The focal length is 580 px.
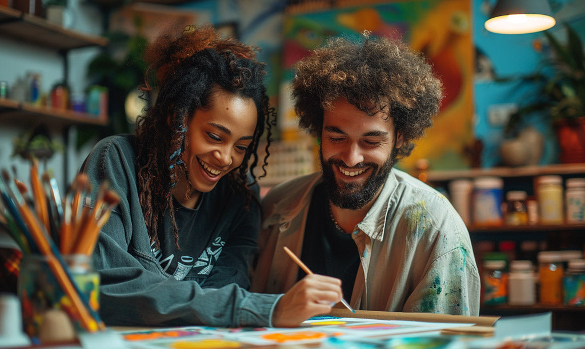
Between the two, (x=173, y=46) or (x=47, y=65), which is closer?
(x=173, y=46)

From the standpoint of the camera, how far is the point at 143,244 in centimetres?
141

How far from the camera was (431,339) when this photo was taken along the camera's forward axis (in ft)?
3.26

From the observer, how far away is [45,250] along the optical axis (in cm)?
87

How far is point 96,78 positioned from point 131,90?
38 centimetres

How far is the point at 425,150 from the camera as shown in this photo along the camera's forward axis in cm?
378

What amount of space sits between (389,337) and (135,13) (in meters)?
4.14

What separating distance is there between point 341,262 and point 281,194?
36 centimetres

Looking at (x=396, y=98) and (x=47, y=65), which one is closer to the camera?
(x=396, y=98)

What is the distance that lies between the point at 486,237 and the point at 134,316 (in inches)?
114

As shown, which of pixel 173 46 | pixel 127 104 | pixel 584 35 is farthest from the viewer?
pixel 127 104

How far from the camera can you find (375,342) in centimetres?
97

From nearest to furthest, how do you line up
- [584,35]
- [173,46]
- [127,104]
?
[173,46] → [584,35] → [127,104]

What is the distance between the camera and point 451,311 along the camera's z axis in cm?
158

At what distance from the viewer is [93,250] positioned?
49.6 inches

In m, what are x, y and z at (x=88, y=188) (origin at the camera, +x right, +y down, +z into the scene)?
(-0.33, 0.02, 0.95)

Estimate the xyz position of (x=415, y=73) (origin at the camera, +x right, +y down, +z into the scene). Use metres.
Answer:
(0.39, -0.32, 1.86)

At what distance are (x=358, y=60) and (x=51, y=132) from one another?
2.94m

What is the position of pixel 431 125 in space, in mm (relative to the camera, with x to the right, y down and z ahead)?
(481, -170, 2025)

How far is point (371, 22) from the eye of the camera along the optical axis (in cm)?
399

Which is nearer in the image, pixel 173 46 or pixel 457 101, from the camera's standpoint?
pixel 173 46

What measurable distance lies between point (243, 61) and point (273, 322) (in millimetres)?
809

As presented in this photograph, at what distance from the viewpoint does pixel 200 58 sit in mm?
1630
